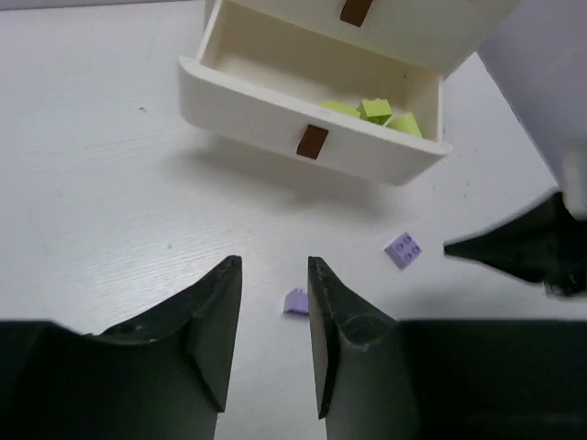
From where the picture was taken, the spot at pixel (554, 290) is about 27 centimetres away.
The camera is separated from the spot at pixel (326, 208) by 46 centimetres.
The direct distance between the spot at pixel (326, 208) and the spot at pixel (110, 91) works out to 30 centimetres.
